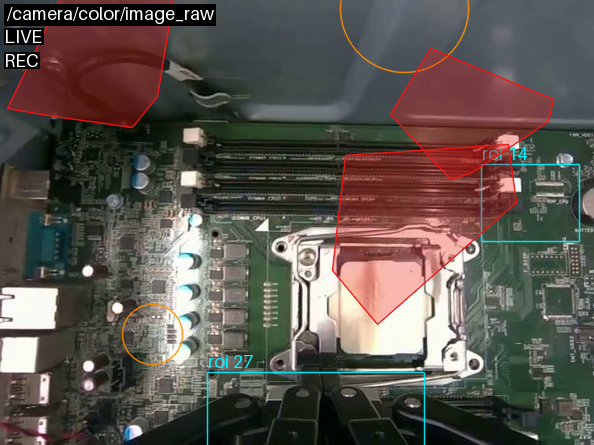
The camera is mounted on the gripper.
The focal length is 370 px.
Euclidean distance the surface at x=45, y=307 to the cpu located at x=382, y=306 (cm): 15
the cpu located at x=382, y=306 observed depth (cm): 17
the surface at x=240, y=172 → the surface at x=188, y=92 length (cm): 4
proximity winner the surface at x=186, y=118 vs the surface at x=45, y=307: surface at x=45, y=307
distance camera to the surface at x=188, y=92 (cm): 16
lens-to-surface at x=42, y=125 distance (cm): 14
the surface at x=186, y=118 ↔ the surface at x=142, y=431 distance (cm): 15
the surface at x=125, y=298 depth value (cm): 18
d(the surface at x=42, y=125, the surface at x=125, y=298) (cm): 8
